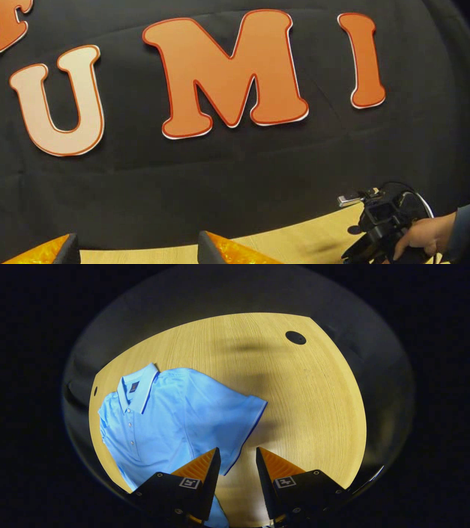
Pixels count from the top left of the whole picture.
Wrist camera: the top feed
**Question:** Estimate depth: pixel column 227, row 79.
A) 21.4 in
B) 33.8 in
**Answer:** A

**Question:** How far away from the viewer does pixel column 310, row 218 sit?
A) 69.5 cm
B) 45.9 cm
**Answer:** A

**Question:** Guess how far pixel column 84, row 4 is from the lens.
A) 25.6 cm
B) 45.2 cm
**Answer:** B

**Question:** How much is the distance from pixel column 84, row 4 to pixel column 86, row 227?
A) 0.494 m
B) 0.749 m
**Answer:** B

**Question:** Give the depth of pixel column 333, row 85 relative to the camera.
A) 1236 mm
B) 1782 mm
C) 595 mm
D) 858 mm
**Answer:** C

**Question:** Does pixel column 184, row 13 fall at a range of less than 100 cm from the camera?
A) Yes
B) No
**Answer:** A

